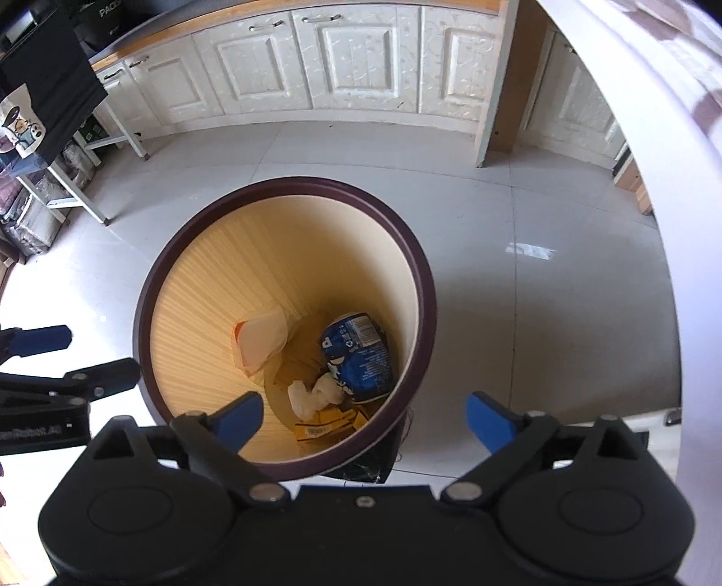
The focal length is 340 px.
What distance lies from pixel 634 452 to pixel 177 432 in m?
0.122

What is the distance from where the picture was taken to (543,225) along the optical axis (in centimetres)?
81.2

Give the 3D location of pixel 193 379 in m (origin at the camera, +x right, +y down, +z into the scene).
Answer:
(-0.167, 0.063, 0.285)

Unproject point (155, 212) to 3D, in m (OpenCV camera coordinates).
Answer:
(-0.728, -0.342, 0.939)

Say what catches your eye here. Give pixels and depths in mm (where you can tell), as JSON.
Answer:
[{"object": "blue crushed can", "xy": [359, 356], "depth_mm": 397}, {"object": "crumpled white tissue", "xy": [319, 387], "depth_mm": 411}, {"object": "pale plastic wrapper", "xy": [260, 338], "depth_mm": 398}, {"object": "white-legged rack", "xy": [68, 180]}]

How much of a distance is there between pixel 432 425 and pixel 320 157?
811 mm

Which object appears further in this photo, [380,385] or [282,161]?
[282,161]

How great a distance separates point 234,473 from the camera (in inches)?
2.42

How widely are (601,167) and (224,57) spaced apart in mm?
1294

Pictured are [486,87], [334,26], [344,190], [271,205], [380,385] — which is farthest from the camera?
[486,87]

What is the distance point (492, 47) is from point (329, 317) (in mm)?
806

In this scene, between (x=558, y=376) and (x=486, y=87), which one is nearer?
(x=558, y=376)

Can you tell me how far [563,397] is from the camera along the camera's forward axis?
0.659 m

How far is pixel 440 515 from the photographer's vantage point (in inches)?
1.99

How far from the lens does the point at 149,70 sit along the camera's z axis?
75.9 cm

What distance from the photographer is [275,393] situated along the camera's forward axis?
435 mm

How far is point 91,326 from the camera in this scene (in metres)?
0.813

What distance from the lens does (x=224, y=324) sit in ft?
1.195
